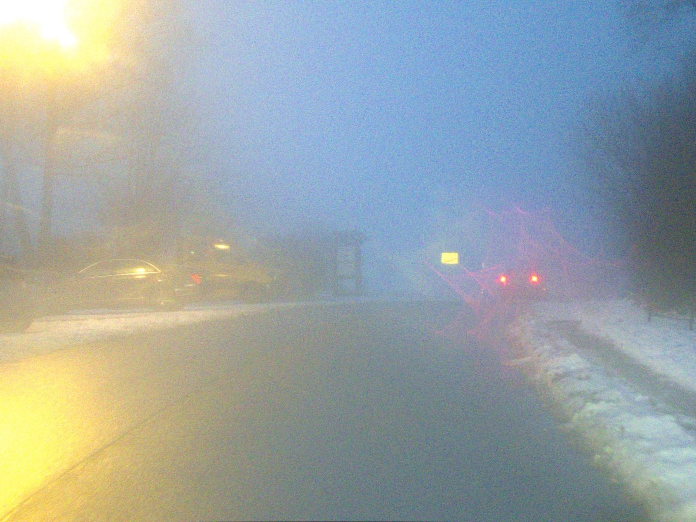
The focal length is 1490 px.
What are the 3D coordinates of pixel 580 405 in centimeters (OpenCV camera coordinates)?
(213, 131, 1369)

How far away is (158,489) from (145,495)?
0.52ft

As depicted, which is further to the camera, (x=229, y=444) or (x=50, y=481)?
(x=229, y=444)

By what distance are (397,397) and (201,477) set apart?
214 inches

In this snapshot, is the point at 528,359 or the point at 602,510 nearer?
the point at 602,510

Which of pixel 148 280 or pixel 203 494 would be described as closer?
pixel 203 494

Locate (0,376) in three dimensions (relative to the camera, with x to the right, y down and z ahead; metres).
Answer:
(-4.09, 1.35, 17.47)

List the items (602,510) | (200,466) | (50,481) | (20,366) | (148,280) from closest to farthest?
(602,510), (50,481), (200,466), (20,366), (148,280)

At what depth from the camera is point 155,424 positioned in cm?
1248

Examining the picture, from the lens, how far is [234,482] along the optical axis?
9.44 meters

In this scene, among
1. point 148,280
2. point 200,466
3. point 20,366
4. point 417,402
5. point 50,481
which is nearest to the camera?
point 50,481

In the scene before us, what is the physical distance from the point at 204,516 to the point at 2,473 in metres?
1.98

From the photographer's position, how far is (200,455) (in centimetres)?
1071

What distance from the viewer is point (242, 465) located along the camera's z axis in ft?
33.9

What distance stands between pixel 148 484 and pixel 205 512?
3.46ft

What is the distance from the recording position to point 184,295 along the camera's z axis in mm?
38625

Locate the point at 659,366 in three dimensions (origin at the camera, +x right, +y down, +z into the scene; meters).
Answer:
(3.75, 1.26, 18.02)

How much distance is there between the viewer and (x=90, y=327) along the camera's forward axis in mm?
27017

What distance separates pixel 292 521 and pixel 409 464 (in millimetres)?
2281

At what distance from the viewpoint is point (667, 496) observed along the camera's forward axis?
8780 mm

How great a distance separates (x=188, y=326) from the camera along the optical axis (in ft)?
95.9

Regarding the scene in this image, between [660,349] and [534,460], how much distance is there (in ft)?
29.6

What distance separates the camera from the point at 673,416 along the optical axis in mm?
12525
